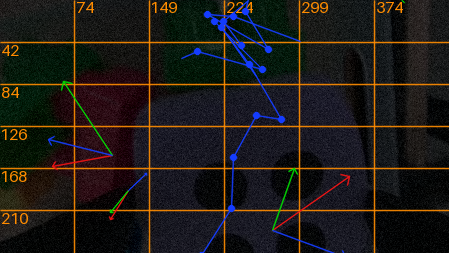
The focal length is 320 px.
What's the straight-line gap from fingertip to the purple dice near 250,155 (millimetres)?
17

